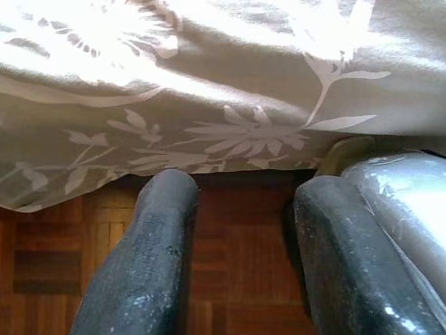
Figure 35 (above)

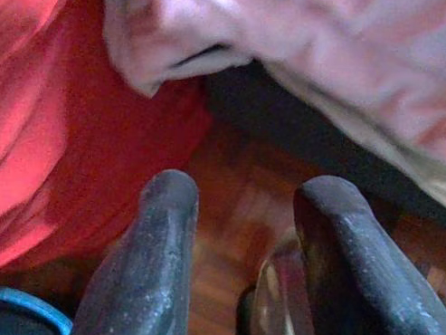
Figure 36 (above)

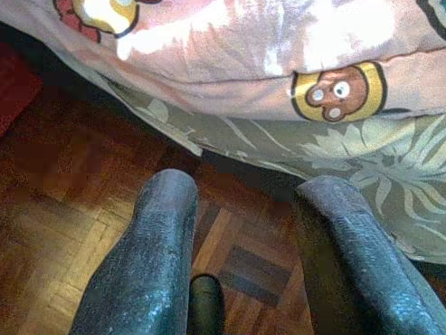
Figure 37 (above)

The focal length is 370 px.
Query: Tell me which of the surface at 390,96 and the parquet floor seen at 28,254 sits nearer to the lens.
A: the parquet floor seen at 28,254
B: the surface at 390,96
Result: B
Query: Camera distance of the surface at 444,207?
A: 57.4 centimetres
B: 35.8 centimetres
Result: B
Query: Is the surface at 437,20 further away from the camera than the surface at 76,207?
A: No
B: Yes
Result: A
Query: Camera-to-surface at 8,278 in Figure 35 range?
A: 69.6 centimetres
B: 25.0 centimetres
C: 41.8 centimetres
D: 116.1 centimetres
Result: A
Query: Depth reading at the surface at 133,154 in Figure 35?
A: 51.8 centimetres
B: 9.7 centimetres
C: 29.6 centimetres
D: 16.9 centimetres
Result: C
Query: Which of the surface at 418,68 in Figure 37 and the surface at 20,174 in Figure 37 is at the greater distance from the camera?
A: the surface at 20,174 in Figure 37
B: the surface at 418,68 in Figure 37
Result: A
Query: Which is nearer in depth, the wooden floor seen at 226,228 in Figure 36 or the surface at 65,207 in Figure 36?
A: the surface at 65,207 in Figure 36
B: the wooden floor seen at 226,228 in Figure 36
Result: A
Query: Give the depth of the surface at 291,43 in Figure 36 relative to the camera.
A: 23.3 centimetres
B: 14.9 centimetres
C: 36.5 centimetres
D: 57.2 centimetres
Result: A
